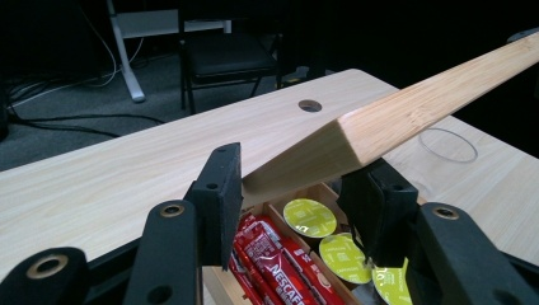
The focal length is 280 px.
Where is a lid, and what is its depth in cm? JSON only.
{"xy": [412, 115], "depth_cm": 7.3}
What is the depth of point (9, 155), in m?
1.25
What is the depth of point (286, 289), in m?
0.21
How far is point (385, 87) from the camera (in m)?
0.68
